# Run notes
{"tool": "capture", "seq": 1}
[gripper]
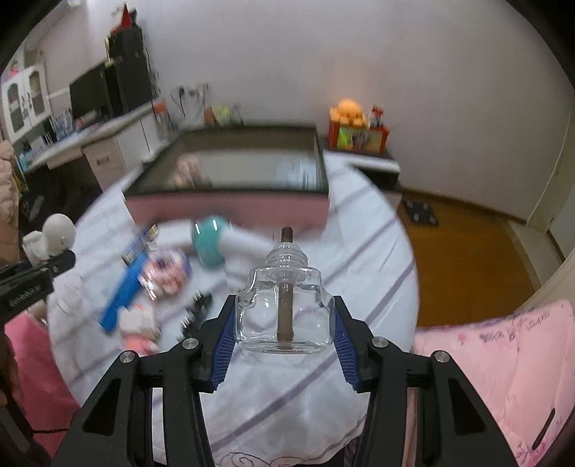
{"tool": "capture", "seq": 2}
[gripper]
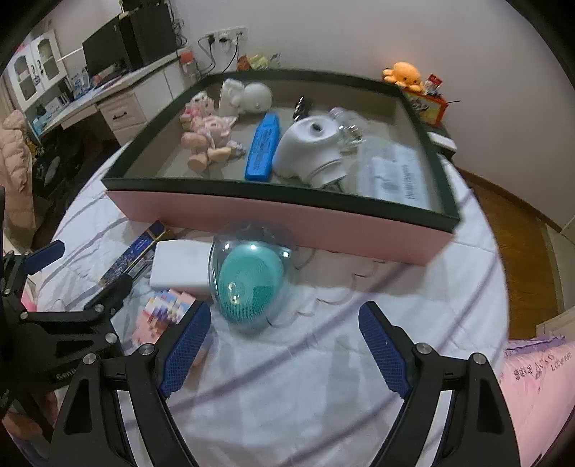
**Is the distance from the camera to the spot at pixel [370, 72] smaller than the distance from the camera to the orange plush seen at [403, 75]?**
No.

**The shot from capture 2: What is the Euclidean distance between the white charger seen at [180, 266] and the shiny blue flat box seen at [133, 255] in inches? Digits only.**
2.1

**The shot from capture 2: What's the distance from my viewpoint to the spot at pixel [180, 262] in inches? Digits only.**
5.5

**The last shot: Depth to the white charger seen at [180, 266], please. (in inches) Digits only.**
5.5

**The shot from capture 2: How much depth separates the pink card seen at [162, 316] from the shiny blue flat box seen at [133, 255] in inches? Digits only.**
1.2

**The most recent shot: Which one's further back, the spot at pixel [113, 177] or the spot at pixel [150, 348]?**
spot at pixel [113, 177]

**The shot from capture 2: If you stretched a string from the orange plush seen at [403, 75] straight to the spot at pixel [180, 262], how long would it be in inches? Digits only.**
44.0

